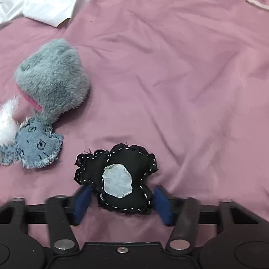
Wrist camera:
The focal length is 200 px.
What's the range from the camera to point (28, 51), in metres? 0.317m
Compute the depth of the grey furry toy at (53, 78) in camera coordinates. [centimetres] 16.5cm
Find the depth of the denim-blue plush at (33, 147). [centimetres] 17.6cm
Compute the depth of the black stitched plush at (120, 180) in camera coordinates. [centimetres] 12.9cm
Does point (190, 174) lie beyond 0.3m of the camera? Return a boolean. false
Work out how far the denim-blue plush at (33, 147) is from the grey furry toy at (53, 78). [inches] 2.7in
